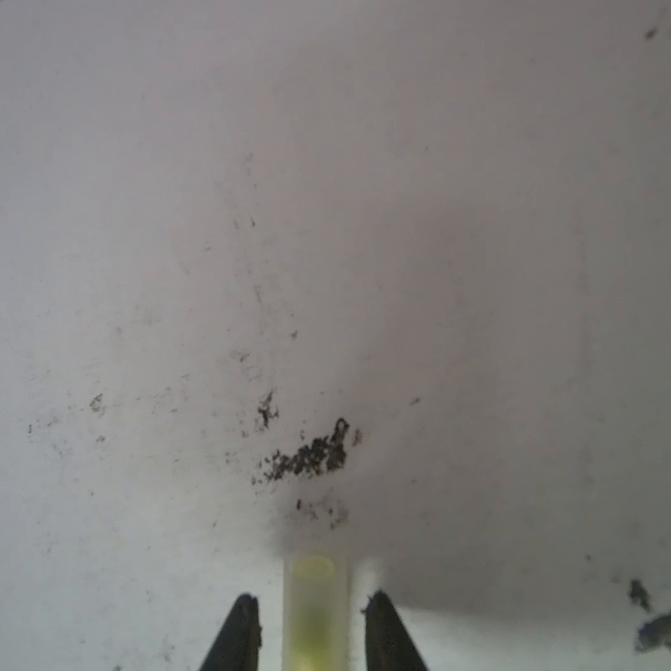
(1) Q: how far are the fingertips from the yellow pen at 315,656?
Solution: about 1.0 cm
